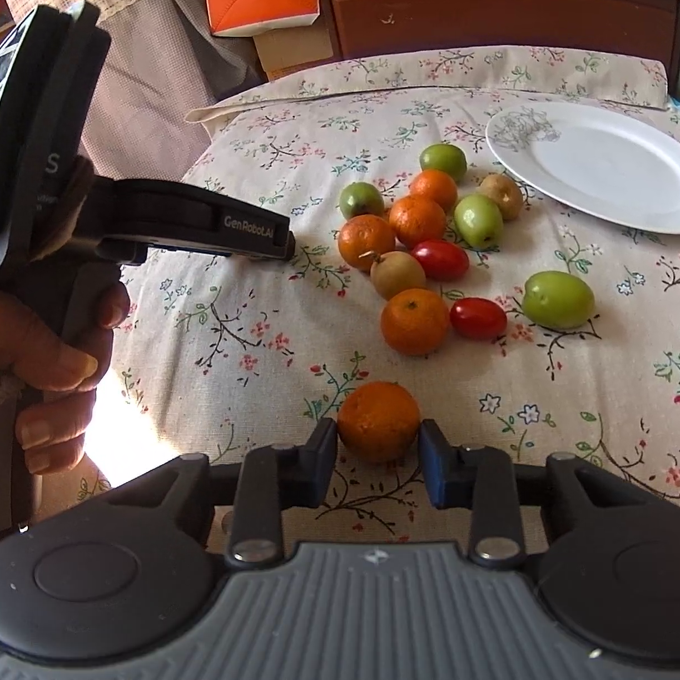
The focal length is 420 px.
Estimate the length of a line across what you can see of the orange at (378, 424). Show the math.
True size: about 2.9 cm
Opposite edges: (378, 381), (378, 463)
Size in pixels = 463 - 381 = 82 px
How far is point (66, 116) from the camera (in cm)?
9.3
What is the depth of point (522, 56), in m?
0.37
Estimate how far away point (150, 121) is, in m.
0.51
